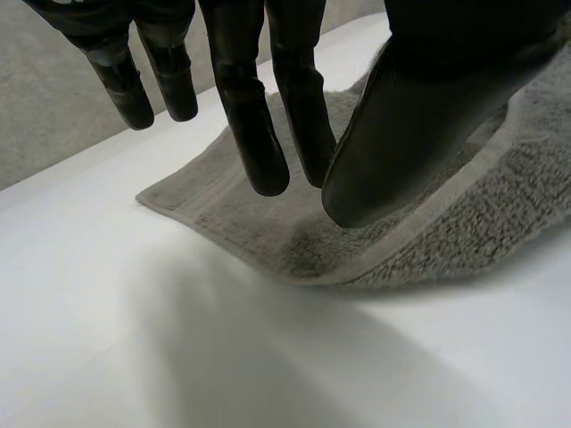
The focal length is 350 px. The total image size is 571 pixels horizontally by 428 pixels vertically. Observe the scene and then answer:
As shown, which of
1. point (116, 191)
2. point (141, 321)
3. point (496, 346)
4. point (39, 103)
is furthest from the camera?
point (39, 103)

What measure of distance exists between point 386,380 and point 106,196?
373mm

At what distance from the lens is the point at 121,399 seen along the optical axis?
0.169 m

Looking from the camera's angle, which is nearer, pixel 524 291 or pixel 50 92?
pixel 524 291

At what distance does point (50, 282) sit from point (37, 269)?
0.130 feet

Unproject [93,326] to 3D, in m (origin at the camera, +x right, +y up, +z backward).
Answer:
(-0.122, -0.070, -0.220)

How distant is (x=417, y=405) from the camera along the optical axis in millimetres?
131

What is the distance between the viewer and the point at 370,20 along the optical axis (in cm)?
86.3

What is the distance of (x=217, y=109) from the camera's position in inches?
23.45

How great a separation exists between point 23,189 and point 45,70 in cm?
19.7

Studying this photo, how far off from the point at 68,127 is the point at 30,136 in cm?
5.8

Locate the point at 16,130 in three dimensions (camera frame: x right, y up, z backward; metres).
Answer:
(-0.435, 0.139, -0.559)

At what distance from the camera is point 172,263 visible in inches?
9.85

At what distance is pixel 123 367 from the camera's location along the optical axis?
186mm

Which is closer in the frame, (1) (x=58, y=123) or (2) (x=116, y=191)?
(2) (x=116, y=191)

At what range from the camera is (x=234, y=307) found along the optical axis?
19.9cm

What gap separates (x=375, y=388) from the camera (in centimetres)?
14.0

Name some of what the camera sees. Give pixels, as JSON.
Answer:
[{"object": "towel", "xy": [251, 232]}]
